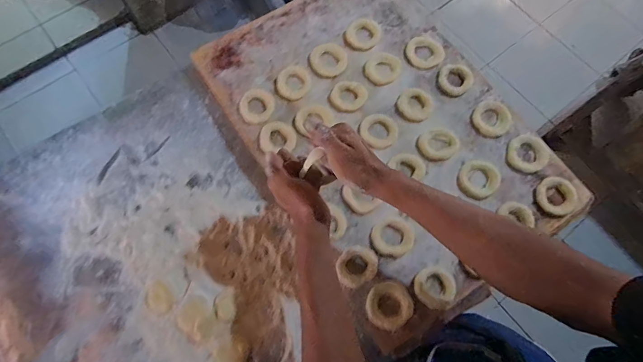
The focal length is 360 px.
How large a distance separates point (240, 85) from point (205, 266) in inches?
12.34

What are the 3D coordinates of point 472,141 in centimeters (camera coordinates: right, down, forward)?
(25.6, -6.6, 61.2)

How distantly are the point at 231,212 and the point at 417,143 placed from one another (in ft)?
1.08

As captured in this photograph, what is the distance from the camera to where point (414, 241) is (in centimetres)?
56.4

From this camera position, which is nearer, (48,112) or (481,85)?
(481,85)

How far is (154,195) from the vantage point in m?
0.61

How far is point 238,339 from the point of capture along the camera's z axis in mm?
536

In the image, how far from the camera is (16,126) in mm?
1595

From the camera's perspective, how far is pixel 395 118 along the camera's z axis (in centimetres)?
62.0

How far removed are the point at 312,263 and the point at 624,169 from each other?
5.412ft

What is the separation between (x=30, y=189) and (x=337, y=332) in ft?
1.82

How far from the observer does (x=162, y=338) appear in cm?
53.8

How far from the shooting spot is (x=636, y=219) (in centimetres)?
150.5

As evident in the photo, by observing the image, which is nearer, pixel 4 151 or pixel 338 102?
pixel 338 102

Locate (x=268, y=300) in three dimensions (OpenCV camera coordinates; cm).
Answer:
(-8.2, 18.4, 56.0)

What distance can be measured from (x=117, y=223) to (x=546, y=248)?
0.61 m

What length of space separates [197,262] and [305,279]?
0.21m

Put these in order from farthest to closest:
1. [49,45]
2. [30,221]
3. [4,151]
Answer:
[49,45], [4,151], [30,221]

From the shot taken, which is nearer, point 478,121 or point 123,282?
point 123,282

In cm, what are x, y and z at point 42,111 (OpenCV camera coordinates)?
(-126.0, -31.4, 163.7)

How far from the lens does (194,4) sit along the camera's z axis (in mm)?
1753

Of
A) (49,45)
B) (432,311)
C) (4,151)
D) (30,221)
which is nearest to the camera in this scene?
(432,311)

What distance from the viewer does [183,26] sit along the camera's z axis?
5.902 ft
